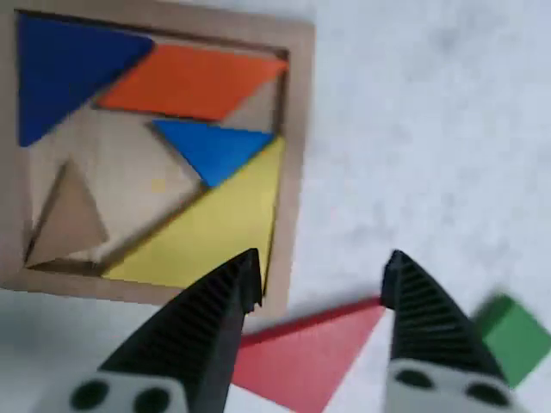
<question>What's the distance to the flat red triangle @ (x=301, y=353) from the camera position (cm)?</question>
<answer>The flat red triangle @ (x=301, y=353) sits about 17.9 cm away.</answer>
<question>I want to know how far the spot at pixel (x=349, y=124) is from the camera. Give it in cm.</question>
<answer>Looks like 16.8 cm.</answer>
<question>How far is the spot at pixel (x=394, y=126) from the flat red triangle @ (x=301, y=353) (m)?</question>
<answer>Just about 0.110 m.</answer>
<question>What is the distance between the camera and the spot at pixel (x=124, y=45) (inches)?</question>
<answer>I'd estimate 6.0 in.</answer>
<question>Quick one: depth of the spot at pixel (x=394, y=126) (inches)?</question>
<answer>Around 6.7 in.</answer>
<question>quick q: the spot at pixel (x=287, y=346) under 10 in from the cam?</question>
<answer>yep</answer>
